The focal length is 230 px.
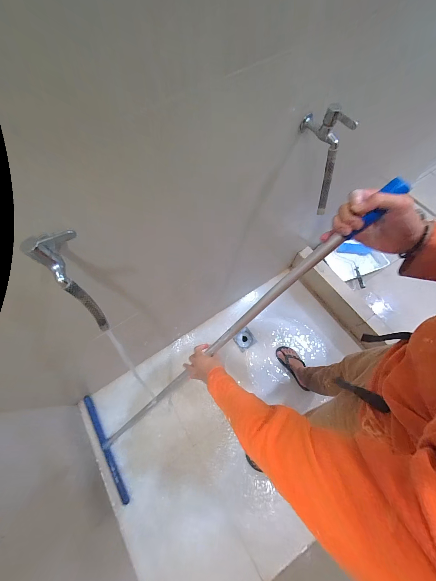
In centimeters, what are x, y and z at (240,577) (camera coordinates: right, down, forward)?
(9.6, 120.3, 94.6)

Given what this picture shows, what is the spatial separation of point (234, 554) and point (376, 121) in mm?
2023

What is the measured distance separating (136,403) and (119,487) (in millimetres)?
385

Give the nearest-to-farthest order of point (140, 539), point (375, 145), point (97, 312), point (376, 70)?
1. point (97, 312)
2. point (376, 70)
3. point (140, 539)
4. point (375, 145)

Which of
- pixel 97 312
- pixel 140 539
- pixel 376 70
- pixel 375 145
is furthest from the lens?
pixel 375 145

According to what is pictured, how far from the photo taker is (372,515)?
15.5 centimetres

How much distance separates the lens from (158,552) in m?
0.971

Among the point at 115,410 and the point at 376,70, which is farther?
the point at 115,410

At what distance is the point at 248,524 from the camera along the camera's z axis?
1.028 m

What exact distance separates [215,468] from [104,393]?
2.275 feet

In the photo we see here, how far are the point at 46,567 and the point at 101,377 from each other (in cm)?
68.6

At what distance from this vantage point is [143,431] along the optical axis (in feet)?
3.745

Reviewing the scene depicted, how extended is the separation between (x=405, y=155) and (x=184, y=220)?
134.0 cm

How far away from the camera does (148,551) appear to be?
0.973 meters

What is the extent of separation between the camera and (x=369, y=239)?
1.241ft

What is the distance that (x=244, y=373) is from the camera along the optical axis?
1274 mm

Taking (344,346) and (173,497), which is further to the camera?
(344,346)

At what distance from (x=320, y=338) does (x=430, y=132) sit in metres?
1.222

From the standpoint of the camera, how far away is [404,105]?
990 millimetres

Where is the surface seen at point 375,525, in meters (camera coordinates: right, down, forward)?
(0.105, 0.157, 0.151)

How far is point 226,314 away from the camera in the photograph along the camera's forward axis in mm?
1401

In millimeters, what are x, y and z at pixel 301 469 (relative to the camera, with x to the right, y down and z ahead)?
(88, 189, 238)
